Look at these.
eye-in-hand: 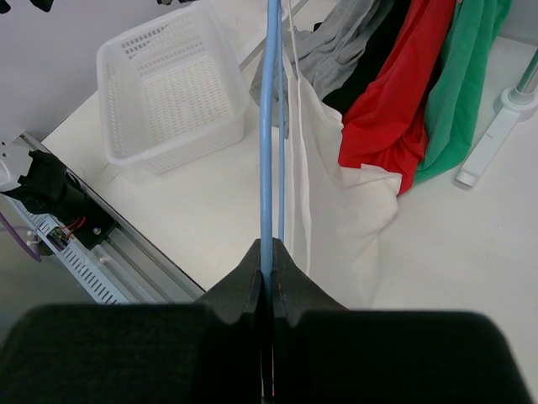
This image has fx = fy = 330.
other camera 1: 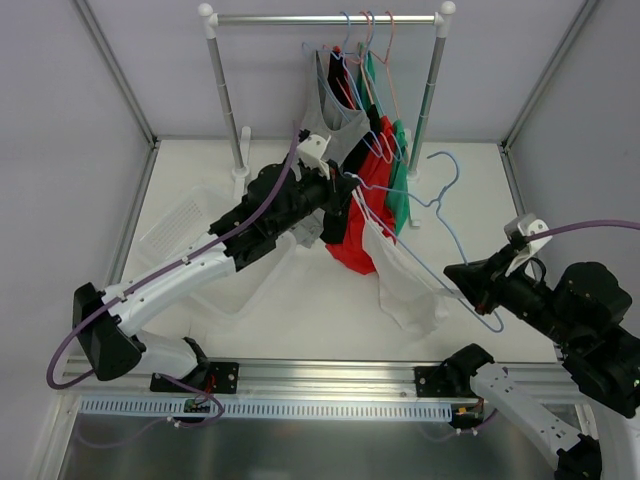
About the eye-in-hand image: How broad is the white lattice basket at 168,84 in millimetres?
261 millimetres.
